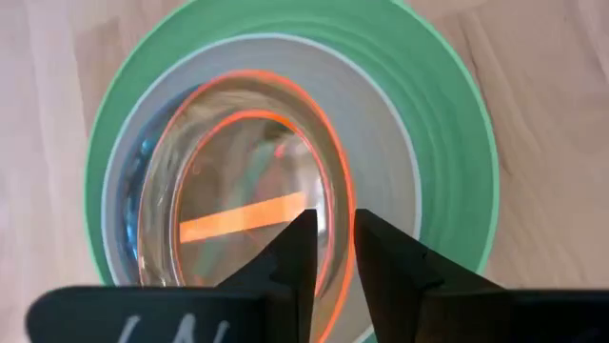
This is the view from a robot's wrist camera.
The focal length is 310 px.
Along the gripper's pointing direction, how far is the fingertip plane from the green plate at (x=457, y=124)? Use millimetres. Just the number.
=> 65
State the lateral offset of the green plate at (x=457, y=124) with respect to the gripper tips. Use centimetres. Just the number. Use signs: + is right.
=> +6.9
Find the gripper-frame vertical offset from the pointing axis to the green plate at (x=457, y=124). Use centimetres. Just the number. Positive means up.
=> +2.5
